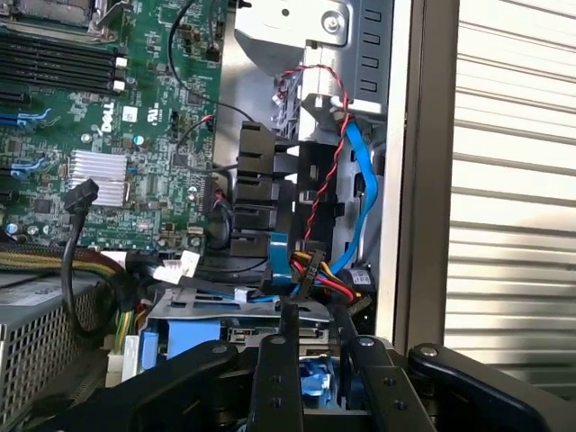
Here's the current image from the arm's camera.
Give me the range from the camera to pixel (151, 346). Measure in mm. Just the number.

182

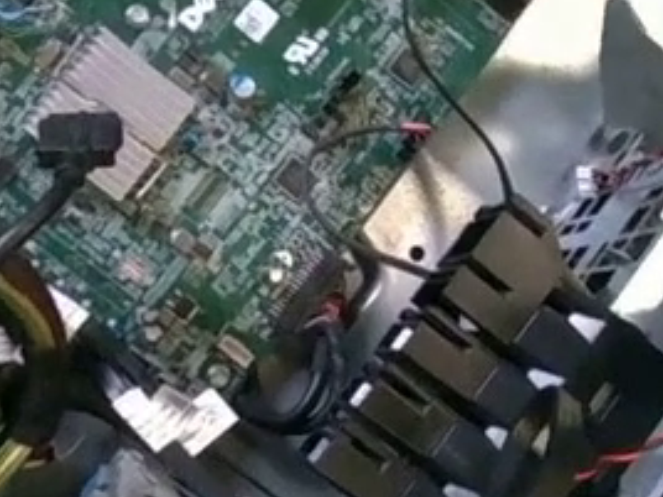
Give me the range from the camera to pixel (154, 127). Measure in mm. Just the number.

336

